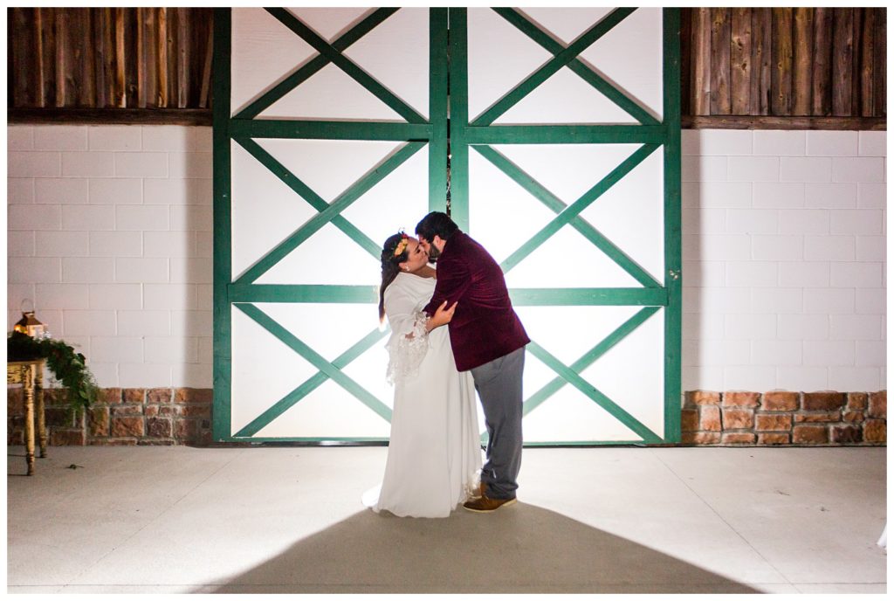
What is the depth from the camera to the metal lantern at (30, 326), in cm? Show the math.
Edge pixels: (13, 327), (46, 327)
Real size parallel to the image plane ≈ 23.8 cm
Size in the image = 46 − 13 = 33 px
Focal length ≈ 650 px
Depth = focal length × real size / size in the image = 650 × 23.8 / 33 = 468.8 cm
